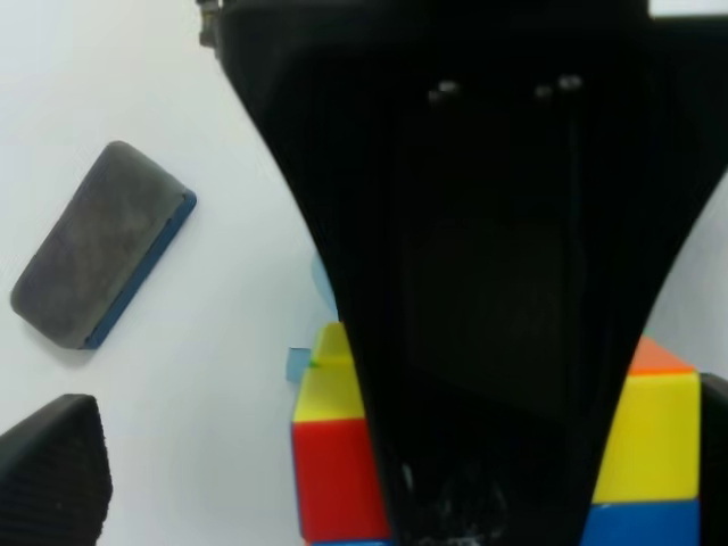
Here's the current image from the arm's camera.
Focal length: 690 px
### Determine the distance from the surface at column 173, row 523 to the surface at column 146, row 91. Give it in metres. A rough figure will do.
about 0.24 m

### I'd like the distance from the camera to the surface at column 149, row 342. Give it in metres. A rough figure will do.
about 0.38 m

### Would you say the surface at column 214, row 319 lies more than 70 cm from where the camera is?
no

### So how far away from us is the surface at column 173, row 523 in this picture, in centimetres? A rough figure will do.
about 37 cm

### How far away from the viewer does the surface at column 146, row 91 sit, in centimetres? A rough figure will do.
about 41 cm

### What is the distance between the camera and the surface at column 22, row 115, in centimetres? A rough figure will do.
about 42 cm

